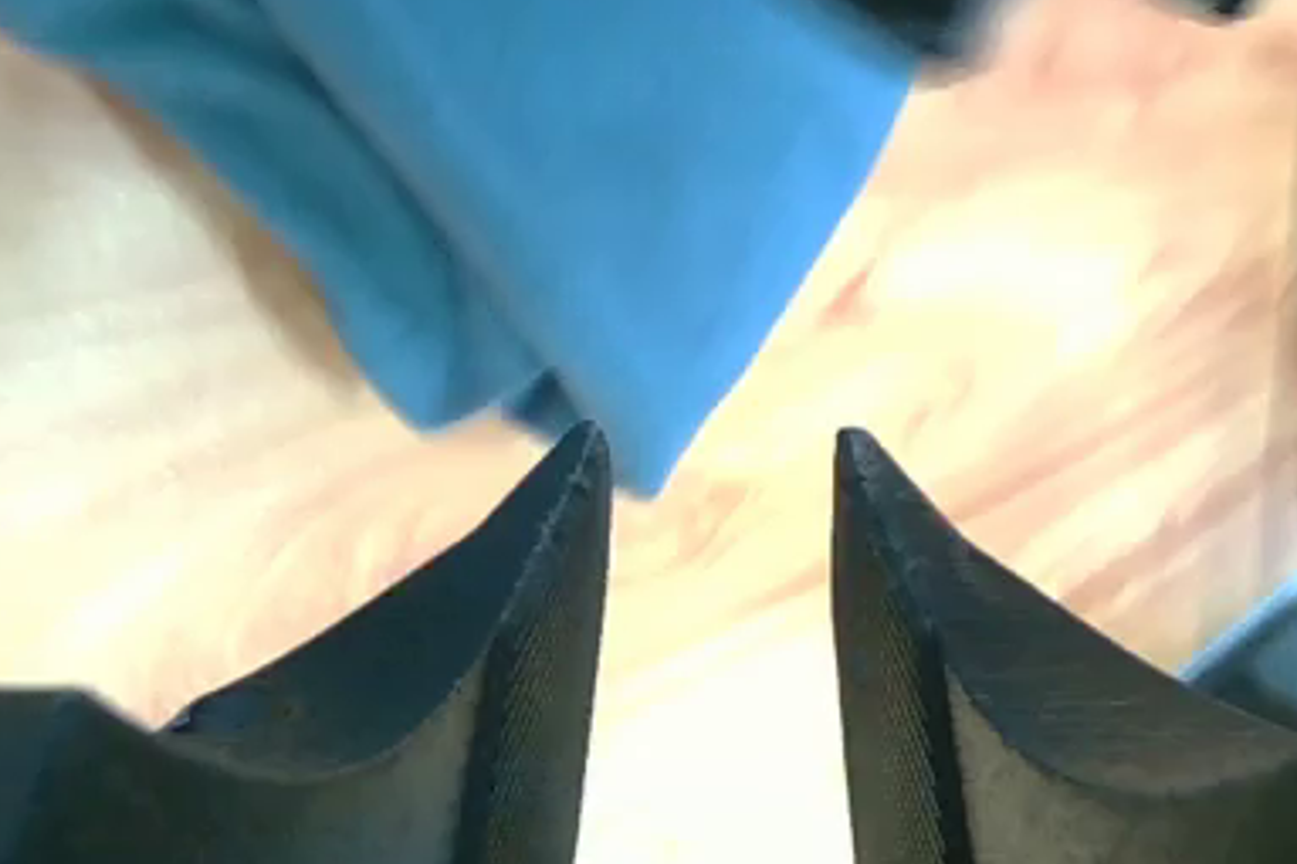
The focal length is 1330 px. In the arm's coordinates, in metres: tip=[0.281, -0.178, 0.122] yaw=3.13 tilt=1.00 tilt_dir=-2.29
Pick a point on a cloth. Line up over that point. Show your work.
Cloth: at (557, 133)
Where the gripper would land: (245, 317)
Error right in the image ≈ 0.036 m
Error up in the image ≈ 0.032 m
Image right, in the arm's axes = (cos(yaw), sin(yaw)) = (cos(3.13), sin(3.13)) = (-1.000, 0.012)
Image up, in the arm's axes = (-sin(yaw), cos(yaw)) = (-0.012, -1.000)
Move = error right · image right + error up · image up = 0.036 · (-1.000, 0.012) + 0.032 · (-0.012, -1.000) = (-0.036, -0.032) m
Goal = tip + move = (0.281, -0.178) + (-0.036, -0.032) = (0.245, -0.210) m
Length of the move = √((-0.036)² + (-0.032)²) = 0.048 m
Lined up to begin with (within 0.02 m)? 0.048 ≥ 0.02, so no
